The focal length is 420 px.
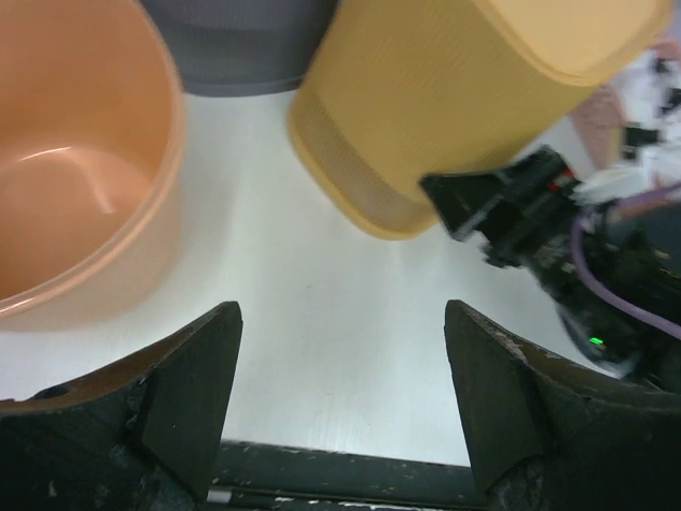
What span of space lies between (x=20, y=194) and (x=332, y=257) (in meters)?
0.332

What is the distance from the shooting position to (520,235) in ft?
1.096

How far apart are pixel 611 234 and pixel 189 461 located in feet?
1.047

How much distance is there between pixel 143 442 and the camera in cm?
7.8

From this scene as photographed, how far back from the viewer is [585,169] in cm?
66.8

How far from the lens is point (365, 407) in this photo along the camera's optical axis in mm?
478

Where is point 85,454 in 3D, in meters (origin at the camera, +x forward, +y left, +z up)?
(0.061, 0.037, -0.029)

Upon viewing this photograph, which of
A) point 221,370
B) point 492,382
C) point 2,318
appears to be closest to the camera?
point 492,382

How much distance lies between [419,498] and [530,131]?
0.412 metres

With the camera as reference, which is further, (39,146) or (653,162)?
(39,146)

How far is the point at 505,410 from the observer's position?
9.2cm

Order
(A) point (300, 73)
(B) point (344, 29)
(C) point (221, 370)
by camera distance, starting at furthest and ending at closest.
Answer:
1. (A) point (300, 73)
2. (B) point (344, 29)
3. (C) point (221, 370)

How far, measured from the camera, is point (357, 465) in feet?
1.524

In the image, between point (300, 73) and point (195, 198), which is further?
point (300, 73)

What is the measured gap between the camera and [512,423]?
0.288 feet

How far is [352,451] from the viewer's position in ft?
1.520

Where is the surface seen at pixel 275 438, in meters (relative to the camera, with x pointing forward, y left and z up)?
(0.444, 0.070, -0.194)

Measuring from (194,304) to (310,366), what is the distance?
0.472 ft

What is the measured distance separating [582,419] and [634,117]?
726 mm

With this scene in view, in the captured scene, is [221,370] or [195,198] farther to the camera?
[195,198]

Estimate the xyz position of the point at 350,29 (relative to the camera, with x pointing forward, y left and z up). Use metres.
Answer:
(0.356, -0.008, 0.193)

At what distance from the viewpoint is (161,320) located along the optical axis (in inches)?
17.21

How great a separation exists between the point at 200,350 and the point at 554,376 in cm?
8.2
